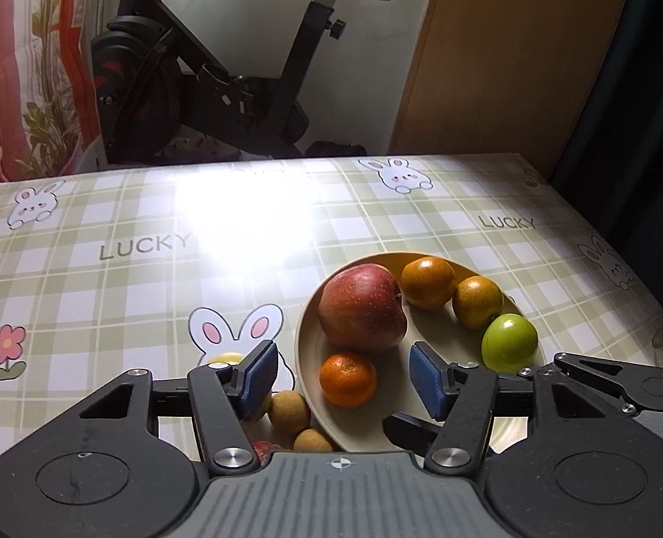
What distance is the spot at pixel x=307, y=291 from the camera at? Round it. Don't use digits.
twelve inches
What's the length of the vector from the spot at pixel x=306, y=254 to the table at x=102, y=284? Round it. Don't use digits.
seven inches
So how far away from us is the spot at pixel x=544, y=421 in this picture? Round it. Don't use digits.
three inches
